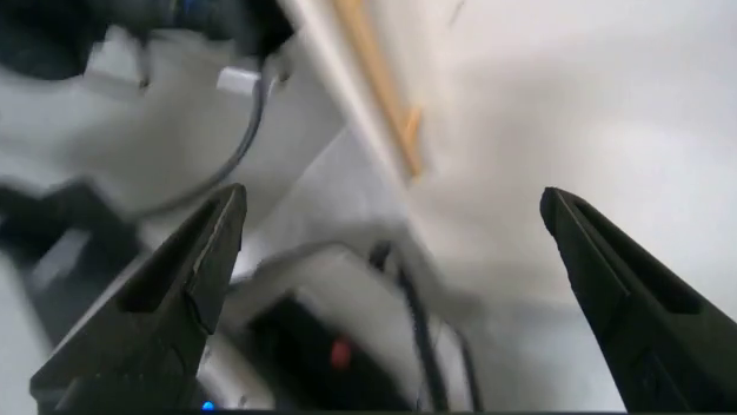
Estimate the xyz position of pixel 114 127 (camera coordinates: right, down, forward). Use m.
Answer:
(-0.397, -0.125, 0.600)

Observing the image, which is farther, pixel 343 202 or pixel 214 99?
pixel 343 202

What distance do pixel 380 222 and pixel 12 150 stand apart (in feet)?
2.128

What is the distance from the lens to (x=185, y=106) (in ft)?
2.150

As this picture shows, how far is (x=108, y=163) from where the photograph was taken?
2.052 ft

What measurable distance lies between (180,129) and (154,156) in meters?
0.064

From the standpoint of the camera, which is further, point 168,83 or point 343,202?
point 343,202

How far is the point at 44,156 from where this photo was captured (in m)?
0.561

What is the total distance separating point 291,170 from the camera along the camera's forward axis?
2.993ft

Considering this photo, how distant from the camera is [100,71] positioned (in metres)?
0.549

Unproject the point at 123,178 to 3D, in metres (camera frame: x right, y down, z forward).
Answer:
(-0.421, -0.049, 0.658)

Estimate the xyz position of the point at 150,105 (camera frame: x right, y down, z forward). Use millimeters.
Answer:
(-351, -164, 616)

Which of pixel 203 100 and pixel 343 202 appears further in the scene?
pixel 343 202

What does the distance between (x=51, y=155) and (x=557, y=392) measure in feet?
2.835

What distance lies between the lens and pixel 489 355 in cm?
69.1

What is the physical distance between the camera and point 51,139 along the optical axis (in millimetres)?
555

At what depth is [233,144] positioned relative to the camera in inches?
30.08

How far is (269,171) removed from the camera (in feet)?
2.838

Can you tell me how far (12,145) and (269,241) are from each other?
1.836 ft

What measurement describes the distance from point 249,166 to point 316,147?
0.574 ft

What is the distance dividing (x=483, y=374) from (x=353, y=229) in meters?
0.413
